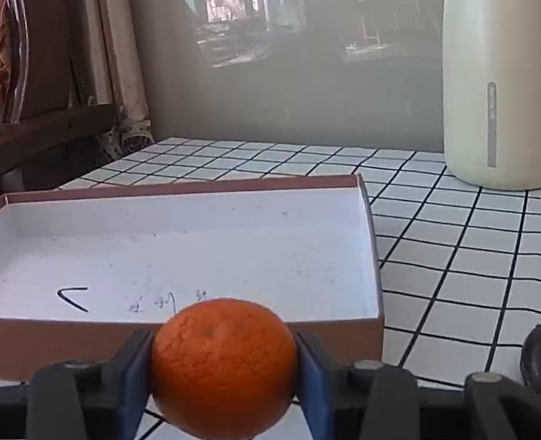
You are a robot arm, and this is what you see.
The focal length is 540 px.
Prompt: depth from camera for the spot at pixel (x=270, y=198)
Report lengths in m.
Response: Close to 0.452 m.

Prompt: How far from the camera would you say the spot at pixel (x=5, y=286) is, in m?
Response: Somewhere near 0.402 m.

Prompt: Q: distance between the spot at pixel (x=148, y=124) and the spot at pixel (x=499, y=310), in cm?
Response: About 66.7 cm.

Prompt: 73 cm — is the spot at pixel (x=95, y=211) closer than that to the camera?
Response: Yes

